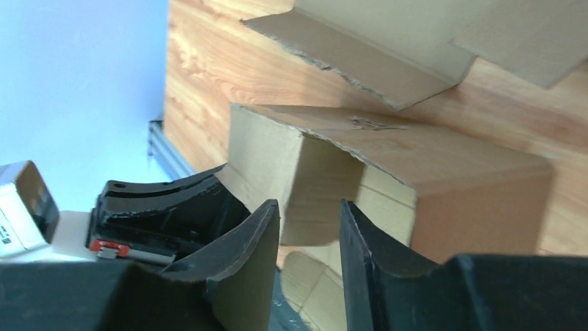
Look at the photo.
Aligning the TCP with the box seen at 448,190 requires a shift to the right.
